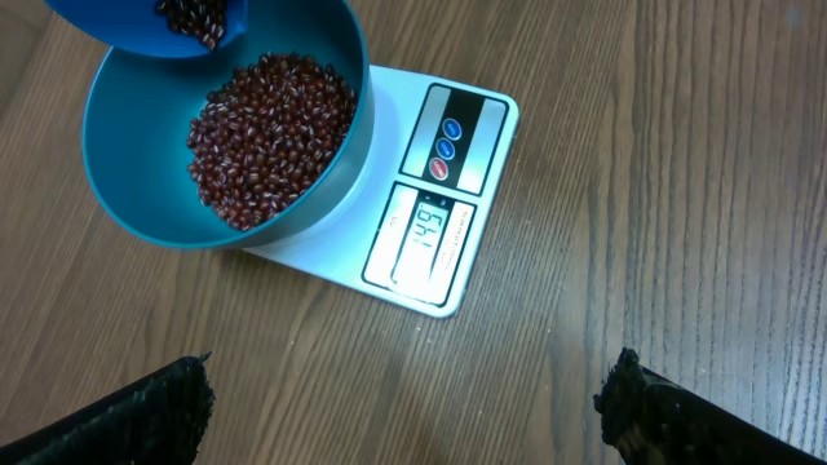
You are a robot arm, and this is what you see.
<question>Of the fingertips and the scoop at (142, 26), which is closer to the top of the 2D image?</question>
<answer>The scoop at (142, 26).</answer>
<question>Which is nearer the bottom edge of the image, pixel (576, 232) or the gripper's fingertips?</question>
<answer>The gripper's fingertips.</answer>
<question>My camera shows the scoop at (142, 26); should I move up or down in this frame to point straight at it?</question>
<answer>up</answer>
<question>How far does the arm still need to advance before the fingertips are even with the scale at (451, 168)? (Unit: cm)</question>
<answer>19.1</answer>
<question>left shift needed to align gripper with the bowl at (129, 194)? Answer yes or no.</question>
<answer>Yes.</answer>
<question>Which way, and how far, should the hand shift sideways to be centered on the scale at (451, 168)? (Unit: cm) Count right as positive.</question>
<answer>2.4</answer>
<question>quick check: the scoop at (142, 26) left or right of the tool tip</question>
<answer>left</answer>
